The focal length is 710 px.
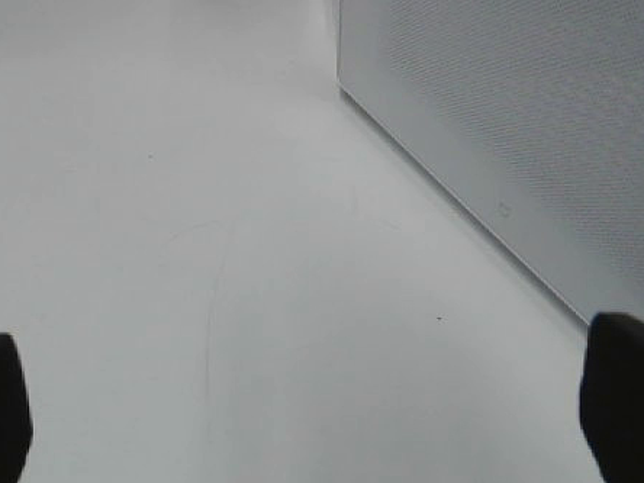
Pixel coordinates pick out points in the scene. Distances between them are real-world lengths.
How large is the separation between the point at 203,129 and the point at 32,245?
14.5 cm

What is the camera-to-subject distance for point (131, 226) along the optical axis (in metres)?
0.458

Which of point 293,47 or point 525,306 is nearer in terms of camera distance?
point 525,306

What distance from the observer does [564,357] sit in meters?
0.401

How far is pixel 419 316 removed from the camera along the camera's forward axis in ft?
1.367

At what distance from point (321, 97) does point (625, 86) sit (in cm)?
26.6

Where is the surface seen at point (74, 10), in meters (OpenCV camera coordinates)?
(-0.213, -0.198, 0.610)

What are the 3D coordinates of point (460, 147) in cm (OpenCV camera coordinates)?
(8.4, -5.7, 43.6)

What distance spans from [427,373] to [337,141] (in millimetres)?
190

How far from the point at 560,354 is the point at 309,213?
0.173 metres

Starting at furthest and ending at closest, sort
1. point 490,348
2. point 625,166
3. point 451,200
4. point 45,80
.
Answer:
point 45,80
point 451,200
point 490,348
point 625,166

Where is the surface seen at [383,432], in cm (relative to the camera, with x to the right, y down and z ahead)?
(3.2, 9.8, 37.3)

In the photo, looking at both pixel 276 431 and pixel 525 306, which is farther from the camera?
pixel 525 306

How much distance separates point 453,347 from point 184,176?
213mm

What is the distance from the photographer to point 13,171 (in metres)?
0.490

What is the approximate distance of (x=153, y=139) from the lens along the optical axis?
0.509 metres

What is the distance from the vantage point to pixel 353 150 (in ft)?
1.649

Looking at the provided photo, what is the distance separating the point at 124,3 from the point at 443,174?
0.334 m

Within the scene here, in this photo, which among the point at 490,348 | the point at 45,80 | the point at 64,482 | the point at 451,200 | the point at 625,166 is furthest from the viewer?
the point at 45,80

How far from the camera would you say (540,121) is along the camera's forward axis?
364 millimetres

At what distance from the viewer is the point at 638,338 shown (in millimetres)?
109

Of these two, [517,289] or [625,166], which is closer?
[625,166]

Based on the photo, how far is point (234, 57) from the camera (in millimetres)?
569
